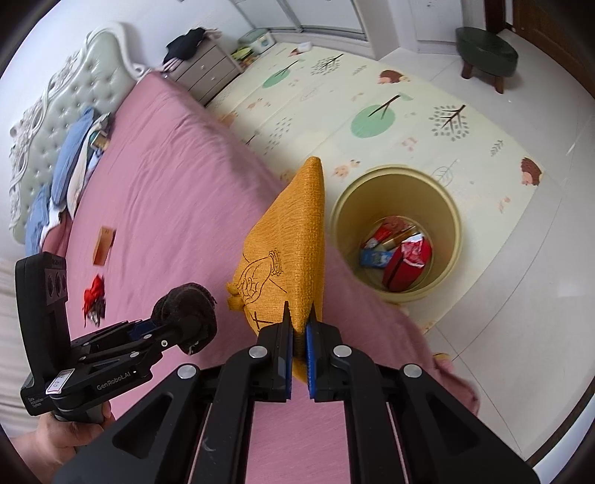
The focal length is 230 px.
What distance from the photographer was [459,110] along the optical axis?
24.29 inches

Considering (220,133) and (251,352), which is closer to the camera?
(251,352)

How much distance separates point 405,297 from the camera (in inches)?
14.98

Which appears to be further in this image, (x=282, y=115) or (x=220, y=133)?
(x=282, y=115)

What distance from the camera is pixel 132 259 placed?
1.166 feet

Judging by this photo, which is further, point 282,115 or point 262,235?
point 282,115

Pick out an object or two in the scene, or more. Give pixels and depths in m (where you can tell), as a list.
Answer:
- green stool (485,52)
- orange drawstring pouch (290,237): 0.112 m
- small brown box (103,245): 0.418 m
- patterned play mat (372,104): 0.783 m
- yellow bin (395,232): 0.629 m

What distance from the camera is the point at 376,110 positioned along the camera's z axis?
0.770 m

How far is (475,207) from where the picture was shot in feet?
1.834

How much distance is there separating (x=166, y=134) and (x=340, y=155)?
603mm

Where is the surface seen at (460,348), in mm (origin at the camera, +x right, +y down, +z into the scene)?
(494, 298, 510)

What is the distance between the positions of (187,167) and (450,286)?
0.726 meters

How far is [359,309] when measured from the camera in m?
0.213

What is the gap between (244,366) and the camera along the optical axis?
6.7cm

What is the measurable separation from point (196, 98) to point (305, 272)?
1.716 meters

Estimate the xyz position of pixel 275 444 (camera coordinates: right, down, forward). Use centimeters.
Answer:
(-2.2, 19.9, 16.9)

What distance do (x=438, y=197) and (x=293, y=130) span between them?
727mm

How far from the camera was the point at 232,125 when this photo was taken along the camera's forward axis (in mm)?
1099
